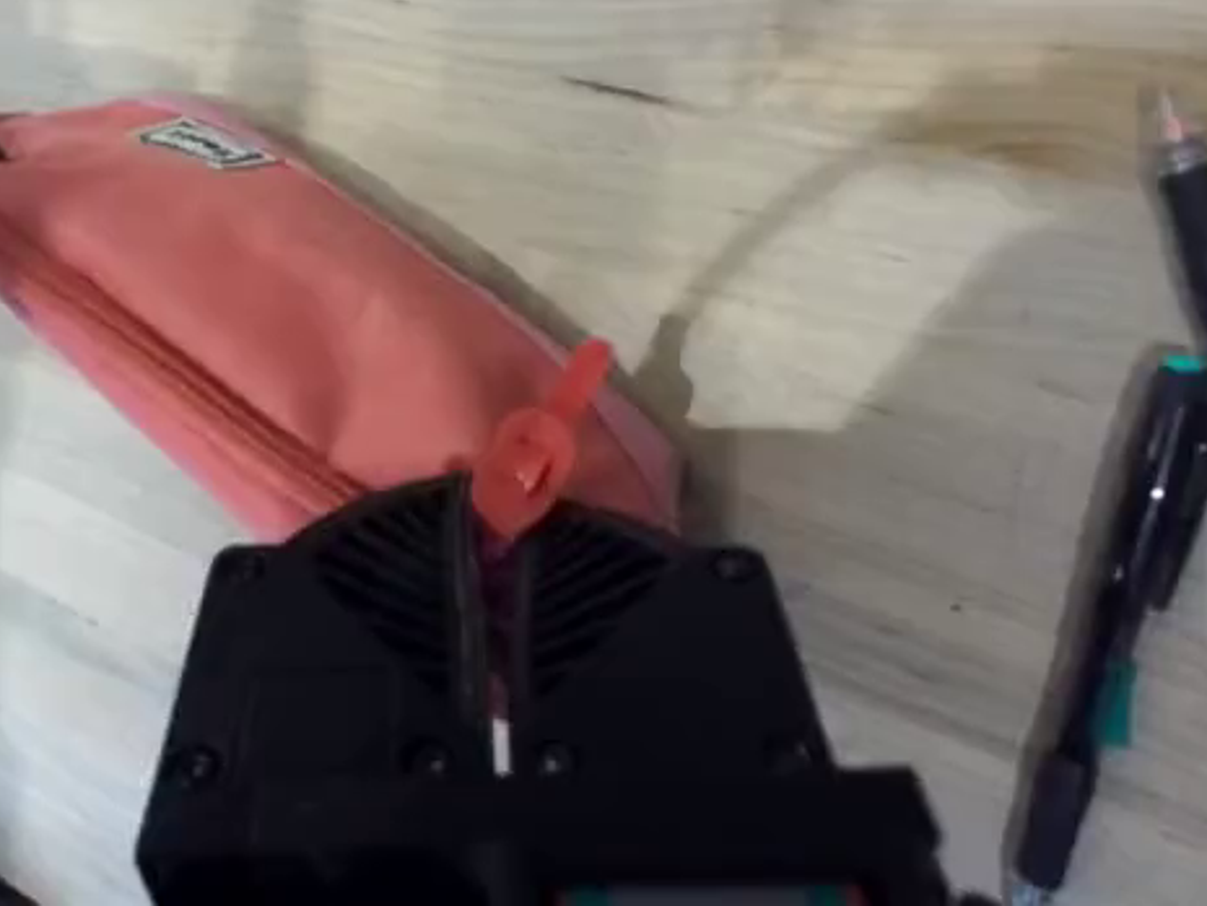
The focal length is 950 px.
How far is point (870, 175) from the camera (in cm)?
22.5
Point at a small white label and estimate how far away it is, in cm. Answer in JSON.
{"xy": [180, 136], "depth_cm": 26.3}
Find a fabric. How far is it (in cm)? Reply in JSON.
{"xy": [307, 359], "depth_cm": 22.1}
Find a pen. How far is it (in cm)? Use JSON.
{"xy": [1174, 442], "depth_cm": 20.1}
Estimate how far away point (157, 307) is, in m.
0.22
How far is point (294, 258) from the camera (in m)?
0.23
